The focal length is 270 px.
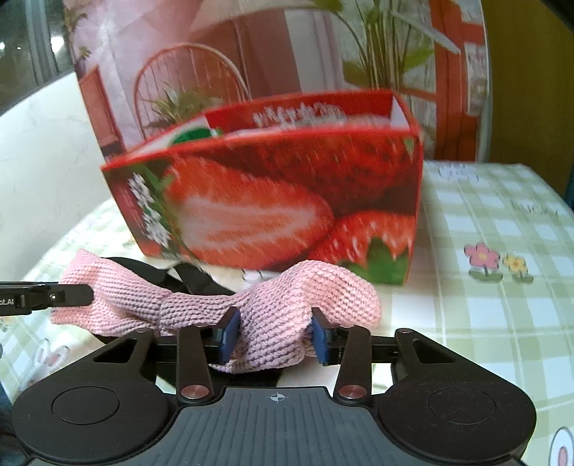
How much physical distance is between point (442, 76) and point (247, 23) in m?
0.407

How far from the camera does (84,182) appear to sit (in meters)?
0.956

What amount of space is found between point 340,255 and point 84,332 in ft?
0.953

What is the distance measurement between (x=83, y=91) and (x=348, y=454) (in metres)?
1.184

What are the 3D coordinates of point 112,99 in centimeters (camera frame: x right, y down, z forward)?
(-55.5, -51.1, 66.8)

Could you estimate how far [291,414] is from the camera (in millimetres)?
50

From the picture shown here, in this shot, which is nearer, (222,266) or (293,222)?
(293,222)

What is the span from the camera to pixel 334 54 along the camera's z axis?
1.384 ft

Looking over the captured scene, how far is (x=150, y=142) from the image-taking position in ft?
1.020

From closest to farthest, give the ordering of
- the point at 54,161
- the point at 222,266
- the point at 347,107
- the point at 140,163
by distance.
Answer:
1. the point at 140,163
2. the point at 222,266
3. the point at 347,107
4. the point at 54,161

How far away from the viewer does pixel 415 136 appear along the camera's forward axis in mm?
131

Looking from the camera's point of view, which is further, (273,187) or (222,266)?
(222,266)

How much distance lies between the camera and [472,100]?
0.349 metres

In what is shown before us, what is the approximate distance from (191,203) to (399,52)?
19.06 inches

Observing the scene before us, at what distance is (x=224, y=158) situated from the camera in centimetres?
18.8

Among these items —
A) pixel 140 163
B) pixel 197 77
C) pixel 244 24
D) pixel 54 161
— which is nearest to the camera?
pixel 140 163

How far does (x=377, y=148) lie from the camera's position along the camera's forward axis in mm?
145

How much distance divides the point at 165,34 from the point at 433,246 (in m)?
0.735

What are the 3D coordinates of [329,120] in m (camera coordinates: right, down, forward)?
(0.076, -0.187, 0.348)

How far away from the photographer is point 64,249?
42.0cm

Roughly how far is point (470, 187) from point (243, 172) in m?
0.335

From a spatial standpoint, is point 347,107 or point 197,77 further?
point 197,77

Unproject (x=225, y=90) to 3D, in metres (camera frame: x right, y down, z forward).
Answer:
(-0.119, -0.370, 0.531)
